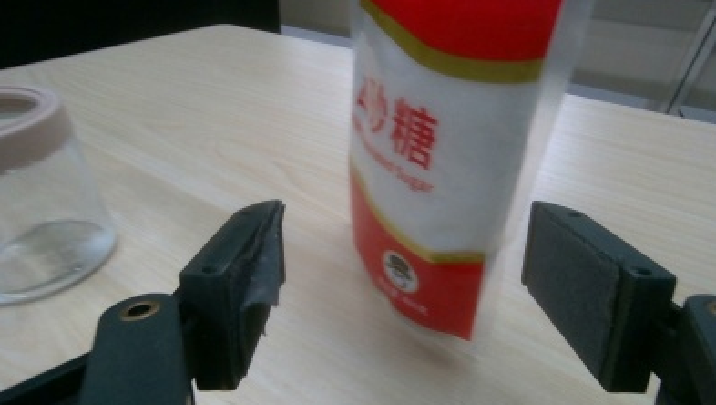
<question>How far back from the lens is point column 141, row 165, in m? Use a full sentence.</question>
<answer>In camera coordinates, point column 141, row 165 has a depth of 0.336 m.</answer>
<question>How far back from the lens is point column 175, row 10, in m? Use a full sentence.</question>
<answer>In camera coordinates, point column 175, row 10 has a depth of 1.121 m.</answer>
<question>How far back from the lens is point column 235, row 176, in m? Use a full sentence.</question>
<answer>In camera coordinates, point column 235, row 176 has a depth of 0.321 m.</answer>
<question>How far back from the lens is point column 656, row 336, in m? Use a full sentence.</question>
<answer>In camera coordinates, point column 656, row 336 has a depth of 0.068 m.</answer>
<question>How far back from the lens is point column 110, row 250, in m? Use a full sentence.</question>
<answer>In camera coordinates, point column 110, row 250 has a depth of 0.245 m.</answer>
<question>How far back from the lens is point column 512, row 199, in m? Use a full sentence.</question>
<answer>In camera coordinates, point column 512, row 199 has a depth of 0.145 m.</answer>
